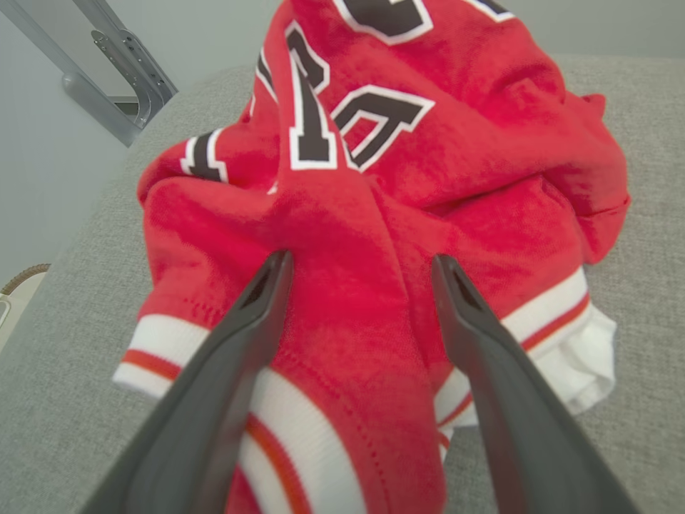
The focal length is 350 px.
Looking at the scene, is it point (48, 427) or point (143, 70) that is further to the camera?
point (143, 70)

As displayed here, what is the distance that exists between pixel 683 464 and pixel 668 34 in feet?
1.689

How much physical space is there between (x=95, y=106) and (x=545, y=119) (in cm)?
74.6

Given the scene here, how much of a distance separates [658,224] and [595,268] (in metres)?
0.030

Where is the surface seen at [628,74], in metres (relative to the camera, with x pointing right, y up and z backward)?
(0.137, 0.087, -0.154)

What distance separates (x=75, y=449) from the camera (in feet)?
0.464

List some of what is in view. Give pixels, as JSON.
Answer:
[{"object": "jersey", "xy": [465, 143]}]

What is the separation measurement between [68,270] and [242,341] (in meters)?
0.170

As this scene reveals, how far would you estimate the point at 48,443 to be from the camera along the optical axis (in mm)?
146

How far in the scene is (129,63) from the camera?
23.80 inches

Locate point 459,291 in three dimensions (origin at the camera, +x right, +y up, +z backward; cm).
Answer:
(2.9, -0.9, -8.6)

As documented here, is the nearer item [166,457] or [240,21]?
[166,457]

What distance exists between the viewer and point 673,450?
9.2 cm

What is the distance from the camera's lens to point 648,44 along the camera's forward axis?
1.263 ft

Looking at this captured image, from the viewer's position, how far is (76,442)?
0.467 ft

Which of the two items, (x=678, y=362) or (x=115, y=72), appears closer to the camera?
(x=678, y=362)

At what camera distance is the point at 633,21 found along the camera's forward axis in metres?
0.368

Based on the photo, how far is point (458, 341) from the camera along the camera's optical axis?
0.081m
